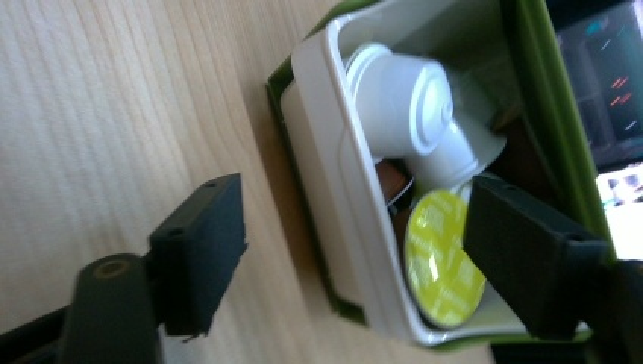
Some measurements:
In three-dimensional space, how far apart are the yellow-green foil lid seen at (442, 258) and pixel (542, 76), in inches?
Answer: 3.1 inches
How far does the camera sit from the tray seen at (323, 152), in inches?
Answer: 5.1 inches
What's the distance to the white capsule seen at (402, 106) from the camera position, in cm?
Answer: 12.5 centimeters
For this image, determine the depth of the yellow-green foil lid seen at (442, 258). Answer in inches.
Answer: 5.1 inches
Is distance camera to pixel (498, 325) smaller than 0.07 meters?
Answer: no
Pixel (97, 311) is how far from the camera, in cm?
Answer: 5.1 centimeters
